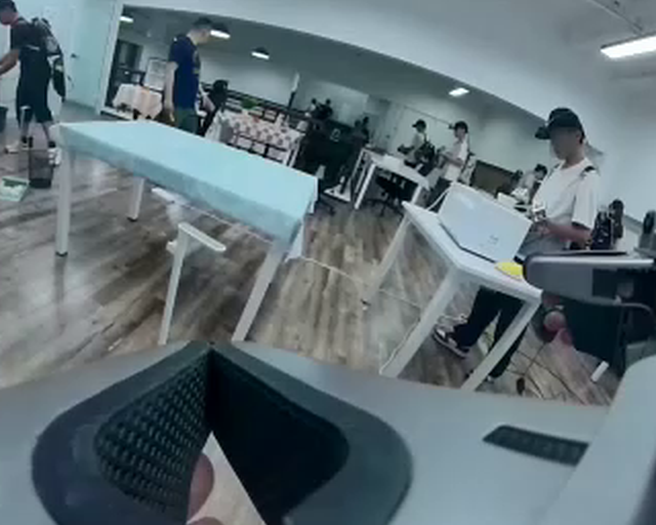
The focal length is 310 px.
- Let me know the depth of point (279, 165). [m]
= 1.71
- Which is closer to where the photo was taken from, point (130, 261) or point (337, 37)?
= point (130, 261)
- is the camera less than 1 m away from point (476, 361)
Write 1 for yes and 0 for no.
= 0
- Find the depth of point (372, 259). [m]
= 3.11
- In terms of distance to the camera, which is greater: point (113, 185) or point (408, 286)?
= point (408, 286)
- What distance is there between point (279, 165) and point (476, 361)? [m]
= 1.89
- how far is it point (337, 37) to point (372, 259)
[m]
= 2.85
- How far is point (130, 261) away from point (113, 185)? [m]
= 1.12
